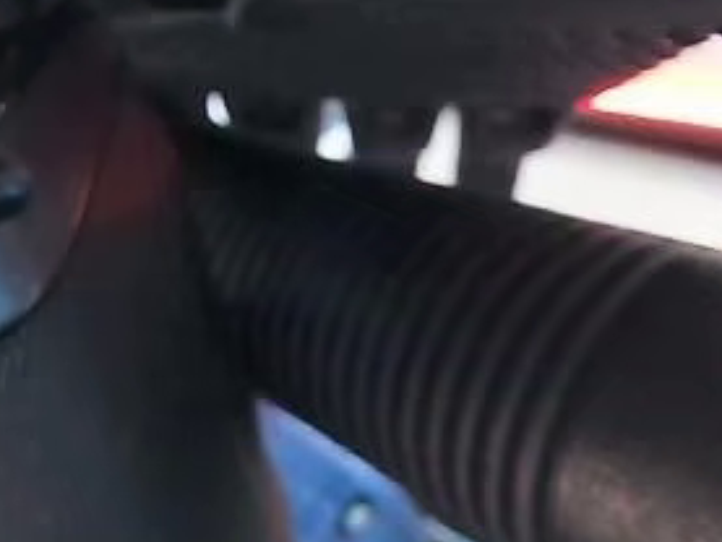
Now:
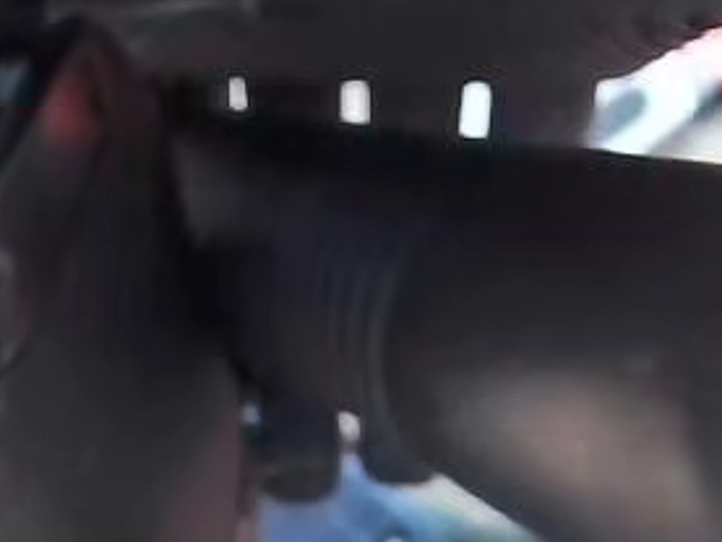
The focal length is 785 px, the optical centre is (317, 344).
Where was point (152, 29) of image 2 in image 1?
on the gripper
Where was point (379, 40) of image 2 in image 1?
on the gripper
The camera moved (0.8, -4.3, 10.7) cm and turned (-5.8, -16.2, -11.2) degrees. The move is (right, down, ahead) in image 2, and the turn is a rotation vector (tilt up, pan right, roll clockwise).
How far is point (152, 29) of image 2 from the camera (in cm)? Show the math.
Same point in image 1: it moves with the camera, so can't triangulate
Depth by eye ≈ 6.5 cm
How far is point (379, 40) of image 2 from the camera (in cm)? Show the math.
Same point in image 1: it moves with the camera, so can't triangulate
Depth by eye ≈ 6.3 cm
